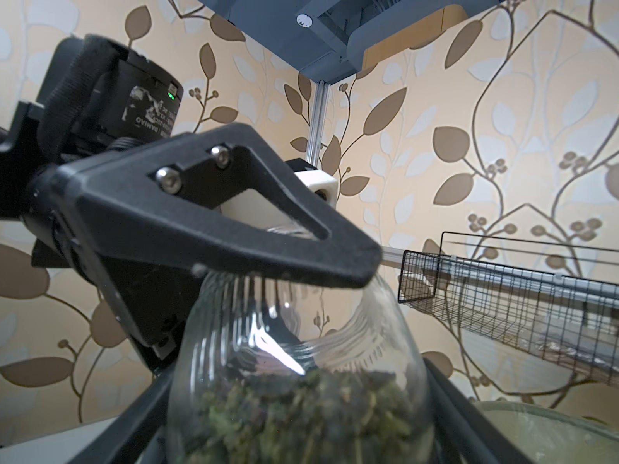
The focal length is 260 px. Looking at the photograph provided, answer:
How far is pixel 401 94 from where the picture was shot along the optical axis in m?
0.730

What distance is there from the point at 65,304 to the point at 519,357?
91.7 cm

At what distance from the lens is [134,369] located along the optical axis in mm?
656

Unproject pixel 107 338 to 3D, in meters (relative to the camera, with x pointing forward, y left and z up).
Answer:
(0.613, 0.492, -0.243)

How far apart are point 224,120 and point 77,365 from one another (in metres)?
0.679

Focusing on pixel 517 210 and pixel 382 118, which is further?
pixel 382 118

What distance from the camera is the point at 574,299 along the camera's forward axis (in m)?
0.423

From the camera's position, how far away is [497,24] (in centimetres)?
57.3

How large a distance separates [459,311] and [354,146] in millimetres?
520

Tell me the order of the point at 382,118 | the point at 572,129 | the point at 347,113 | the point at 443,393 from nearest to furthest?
1. the point at 443,393
2. the point at 572,129
3. the point at 382,118
4. the point at 347,113

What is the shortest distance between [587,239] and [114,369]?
0.993 meters

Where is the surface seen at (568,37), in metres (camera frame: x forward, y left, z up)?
(0.483, -0.465, 0.328)

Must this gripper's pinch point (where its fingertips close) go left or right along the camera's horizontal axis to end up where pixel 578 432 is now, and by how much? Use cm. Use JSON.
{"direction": "right", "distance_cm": 29.0}

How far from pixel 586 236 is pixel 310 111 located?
2.605 feet

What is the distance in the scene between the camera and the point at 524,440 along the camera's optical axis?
29.4 centimetres

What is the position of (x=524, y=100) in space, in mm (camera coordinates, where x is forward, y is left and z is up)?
(520, -417, 238)

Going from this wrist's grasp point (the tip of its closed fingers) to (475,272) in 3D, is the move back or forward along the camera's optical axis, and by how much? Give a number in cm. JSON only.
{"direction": "forward", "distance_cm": 41.6}

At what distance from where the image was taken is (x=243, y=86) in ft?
2.535

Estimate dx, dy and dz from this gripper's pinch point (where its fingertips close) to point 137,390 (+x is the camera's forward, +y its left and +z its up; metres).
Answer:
(0.566, 0.445, -0.336)

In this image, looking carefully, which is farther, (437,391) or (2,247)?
(2,247)

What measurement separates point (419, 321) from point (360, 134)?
53.0cm

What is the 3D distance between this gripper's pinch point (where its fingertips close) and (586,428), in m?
0.386

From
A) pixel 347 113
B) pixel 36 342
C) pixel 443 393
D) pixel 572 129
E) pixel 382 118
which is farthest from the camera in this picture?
pixel 347 113

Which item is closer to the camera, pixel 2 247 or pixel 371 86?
pixel 2 247

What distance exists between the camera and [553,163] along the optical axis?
477 millimetres

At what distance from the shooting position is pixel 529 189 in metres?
0.497

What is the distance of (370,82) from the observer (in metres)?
0.821
